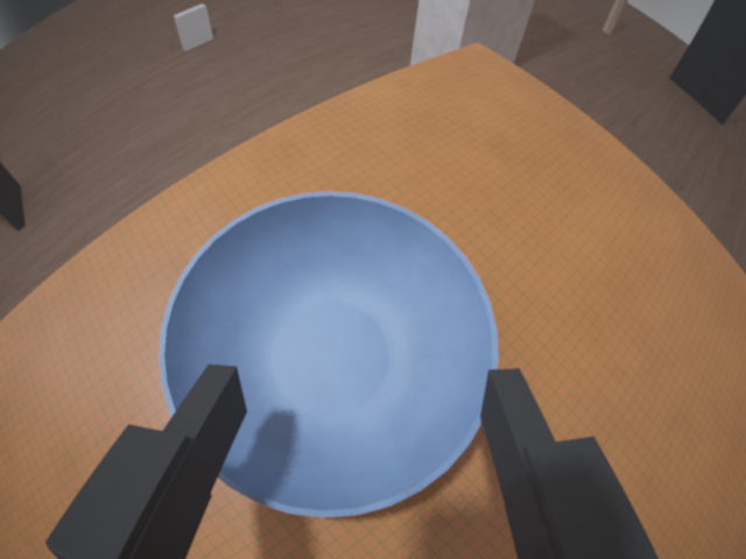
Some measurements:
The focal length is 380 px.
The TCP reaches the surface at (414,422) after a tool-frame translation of 2.5 cm to the right, 3.9 cm down and 2.6 cm forward.
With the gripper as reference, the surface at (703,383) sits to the right.
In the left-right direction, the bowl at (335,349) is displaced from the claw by 1.8 cm to the left.
